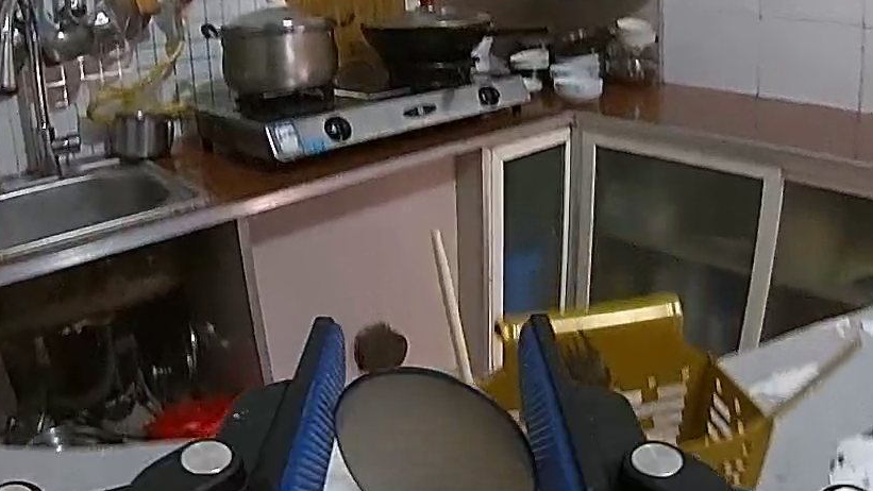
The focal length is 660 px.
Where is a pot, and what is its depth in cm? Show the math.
Position in the image: (278, 52)
Edge pixels: (224, 74), (333, 25)
Size in the image = sqrt((333 - 224)^2 + (74 - 25)^2) = 120 px
True size ≈ 24.6 cm
Depth = focal length * true size / size in the image = 660 * 24.6 / 120 = 135.3 cm
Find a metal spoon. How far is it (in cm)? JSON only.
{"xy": [431, 451], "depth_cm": 10.1}
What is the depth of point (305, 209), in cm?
117.7
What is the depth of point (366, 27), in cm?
153.1
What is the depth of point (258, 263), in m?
1.12
